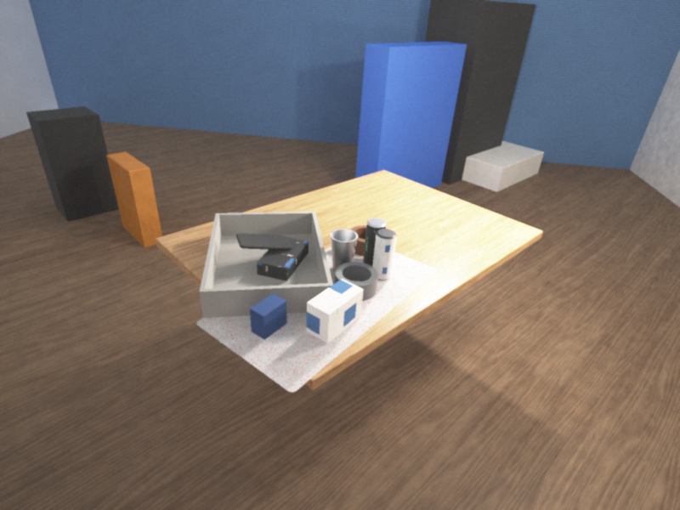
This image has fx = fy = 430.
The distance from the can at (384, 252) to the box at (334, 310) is 0.27m.
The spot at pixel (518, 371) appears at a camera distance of 1.75m.
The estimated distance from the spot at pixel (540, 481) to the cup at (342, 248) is 0.98m.
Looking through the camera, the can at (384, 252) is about 1.11m away.
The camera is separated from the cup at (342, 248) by 1.12m.
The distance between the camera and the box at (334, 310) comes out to 0.91m.
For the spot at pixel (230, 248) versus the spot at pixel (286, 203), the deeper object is the spot at pixel (286, 203).
